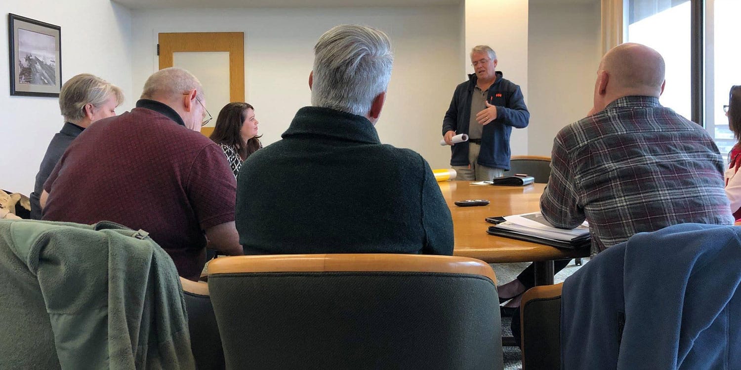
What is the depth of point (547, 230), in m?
1.586
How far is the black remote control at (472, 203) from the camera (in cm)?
215.4
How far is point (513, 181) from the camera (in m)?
2.914
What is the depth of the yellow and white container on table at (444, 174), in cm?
330.7
